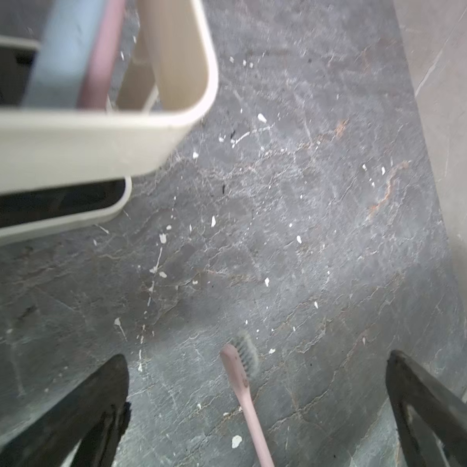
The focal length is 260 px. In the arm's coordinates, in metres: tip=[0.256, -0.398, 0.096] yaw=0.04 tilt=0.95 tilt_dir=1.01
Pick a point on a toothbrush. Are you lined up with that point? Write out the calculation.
Toothbrush: pixel (239, 355)
Going straight down, the gripper lands at: (175, 344)
Gap right in the picture ≈ 0.047 m
Gap up in the picture ≈ -0.012 m
Picture right, in the arm's axes = (cos(yaw), sin(yaw)) = (cos(0.04), sin(0.04)) = (0.999, 0.040)
Picture up, in the arm's axes = (-sin(yaw), cos(yaw)) = (-0.040, 0.999)
Move = gap right × picture right + gap up × picture up = 0.047 × (0.999, 0.040) + (-0.012) × (-0.040, 0.999) = (0.047, -0.010) m
Target = tip + move = (0.256, -0.398) + (0.047, -0.010) = (0.303, -0.408) m
Distance to move = √(0.047² + (-0.010)²) = 0.048 m
Lined up (within 0.02 m)? 0.048 ≥ 0.02, so no
